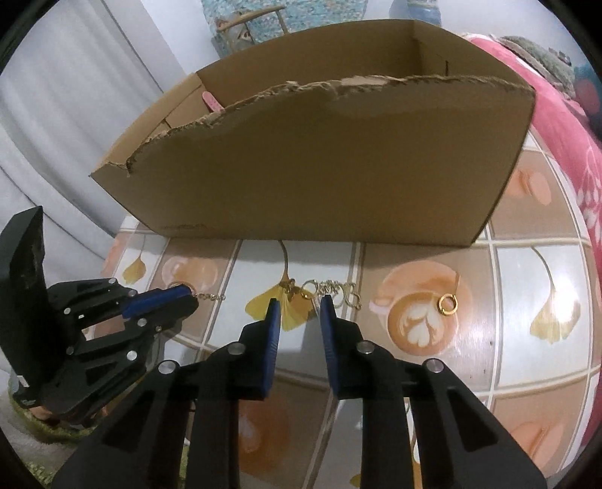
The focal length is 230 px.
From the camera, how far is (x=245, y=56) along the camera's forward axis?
0.216 m

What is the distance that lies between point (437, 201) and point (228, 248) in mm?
160

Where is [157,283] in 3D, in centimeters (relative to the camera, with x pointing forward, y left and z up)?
(19.7, 13.8, -3.2)

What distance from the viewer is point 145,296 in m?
0.139

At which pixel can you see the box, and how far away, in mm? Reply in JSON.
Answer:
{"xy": [320, 169], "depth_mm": 109}

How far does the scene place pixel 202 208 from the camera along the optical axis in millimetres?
159

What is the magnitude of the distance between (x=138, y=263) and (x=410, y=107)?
11.04 inches

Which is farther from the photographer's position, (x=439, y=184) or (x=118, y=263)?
(x=118, y=263)

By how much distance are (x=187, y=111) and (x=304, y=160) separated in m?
0.239

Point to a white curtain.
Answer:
[75,113]

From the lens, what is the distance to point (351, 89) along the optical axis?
6.7 centimetres

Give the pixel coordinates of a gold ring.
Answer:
(448,304)

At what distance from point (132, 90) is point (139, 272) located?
1.523m

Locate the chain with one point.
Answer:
(213, 297)

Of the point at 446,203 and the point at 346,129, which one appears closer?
the point at 346,129

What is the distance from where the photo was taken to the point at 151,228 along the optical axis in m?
0.213

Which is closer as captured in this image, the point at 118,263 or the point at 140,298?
the point at 140,298

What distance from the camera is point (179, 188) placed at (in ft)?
0.456

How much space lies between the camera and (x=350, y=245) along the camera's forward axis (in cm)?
16.0

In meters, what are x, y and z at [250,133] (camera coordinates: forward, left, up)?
(0.095, 0.021, 0.053)

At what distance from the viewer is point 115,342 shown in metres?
0.096
